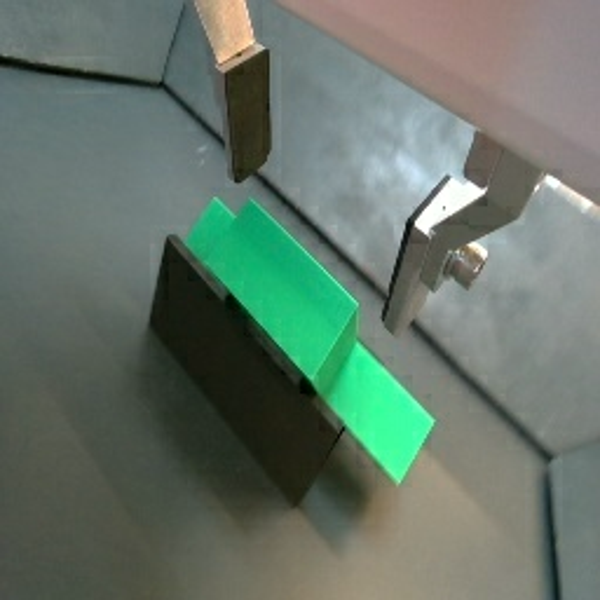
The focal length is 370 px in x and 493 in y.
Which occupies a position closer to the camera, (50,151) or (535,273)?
(50,151)

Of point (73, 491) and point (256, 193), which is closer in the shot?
point (73, 491)

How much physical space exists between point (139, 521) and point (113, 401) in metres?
0.05

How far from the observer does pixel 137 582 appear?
5.53 inches

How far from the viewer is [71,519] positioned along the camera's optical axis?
144 mm

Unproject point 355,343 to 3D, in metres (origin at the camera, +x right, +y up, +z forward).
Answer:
(0.033, -0.016, 0.195)

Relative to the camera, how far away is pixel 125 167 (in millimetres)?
325

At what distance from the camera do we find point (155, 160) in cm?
35.9

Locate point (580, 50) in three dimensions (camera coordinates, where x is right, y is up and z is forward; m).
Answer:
(0.041, 0.027, 0.052)

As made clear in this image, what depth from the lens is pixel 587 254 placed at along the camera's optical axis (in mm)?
376

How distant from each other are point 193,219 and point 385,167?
0.23 meters

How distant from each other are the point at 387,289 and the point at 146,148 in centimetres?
26.9

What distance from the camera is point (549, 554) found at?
0.26 meters

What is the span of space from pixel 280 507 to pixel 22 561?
107mm

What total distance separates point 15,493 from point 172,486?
0.196 feet

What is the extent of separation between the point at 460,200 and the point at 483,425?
28.2 cm

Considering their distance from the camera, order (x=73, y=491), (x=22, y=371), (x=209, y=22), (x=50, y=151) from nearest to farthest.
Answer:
(x=209, y=22), (x=73, y=491), (x=22, y=371), (x=50, y=151)

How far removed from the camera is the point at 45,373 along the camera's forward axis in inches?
6.92

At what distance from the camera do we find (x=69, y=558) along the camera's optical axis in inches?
5.34

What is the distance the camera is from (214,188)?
1.232 ft

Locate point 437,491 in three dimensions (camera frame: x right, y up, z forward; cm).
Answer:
(9.7, -9.5, 24.6)

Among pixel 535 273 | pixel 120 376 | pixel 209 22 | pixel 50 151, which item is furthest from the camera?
pixel 535 273

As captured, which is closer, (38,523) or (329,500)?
(38,523)
